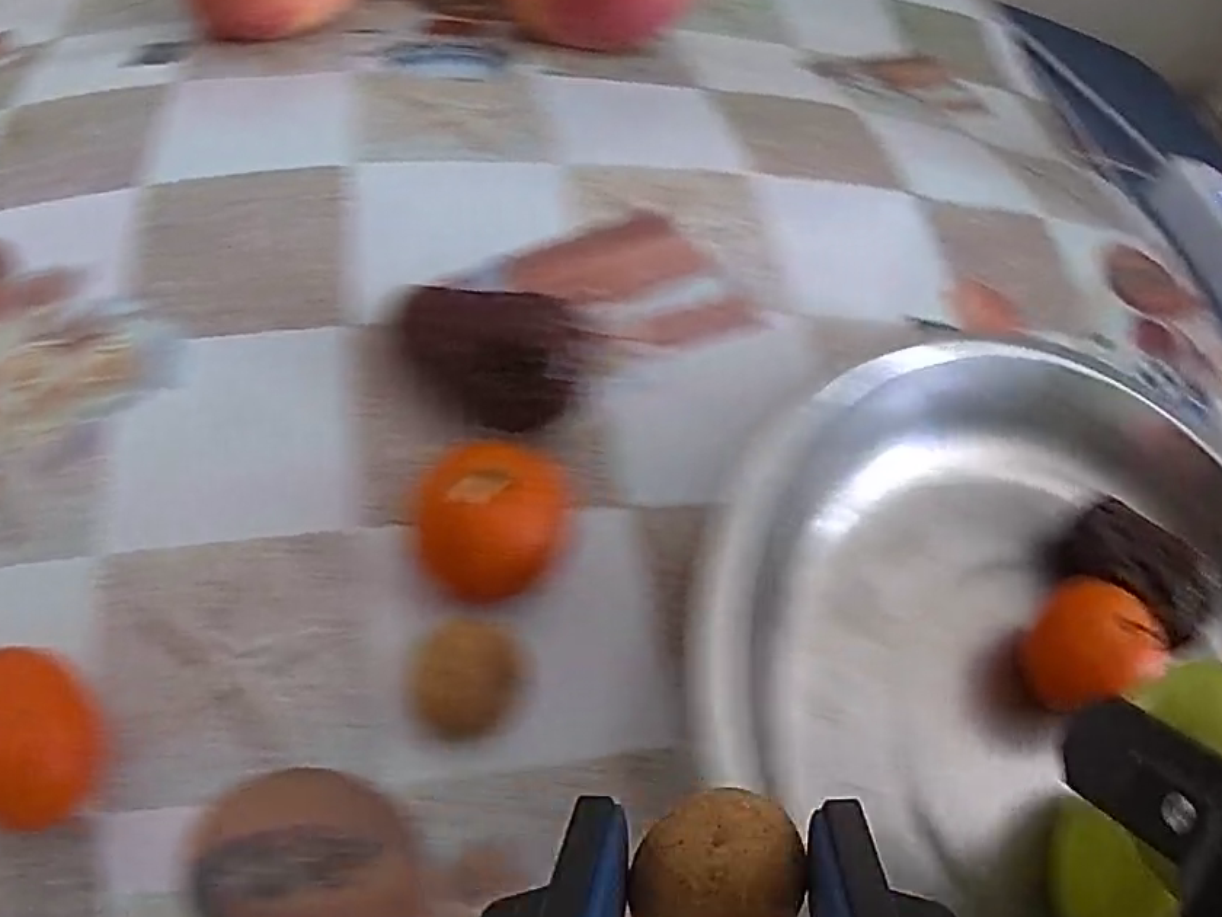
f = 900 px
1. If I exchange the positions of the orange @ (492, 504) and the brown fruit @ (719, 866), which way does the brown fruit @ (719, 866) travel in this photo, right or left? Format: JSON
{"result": "left"}
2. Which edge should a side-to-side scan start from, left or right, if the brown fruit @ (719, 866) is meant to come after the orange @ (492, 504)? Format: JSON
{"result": "left"}
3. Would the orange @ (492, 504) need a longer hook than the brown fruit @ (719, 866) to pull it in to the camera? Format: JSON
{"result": "yes"}
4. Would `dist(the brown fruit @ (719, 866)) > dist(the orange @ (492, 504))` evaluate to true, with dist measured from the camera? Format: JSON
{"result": "no"}
